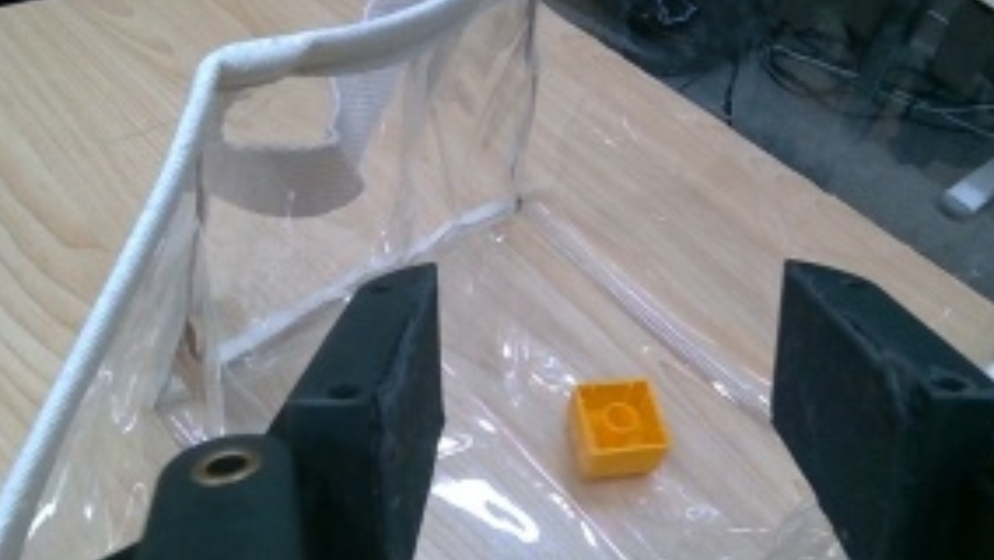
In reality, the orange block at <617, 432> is 0.036 metres wide.
